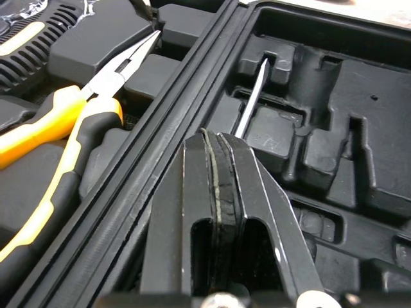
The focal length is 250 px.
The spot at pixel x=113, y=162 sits 9.7 centimeters from the camera.
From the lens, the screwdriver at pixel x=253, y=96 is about 12.8 centimeters away.
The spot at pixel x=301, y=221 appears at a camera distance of 10.5 centimeters.
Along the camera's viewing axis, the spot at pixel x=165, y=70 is 13.1 centimeters out.
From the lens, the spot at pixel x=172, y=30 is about 14.9 centimeters away.
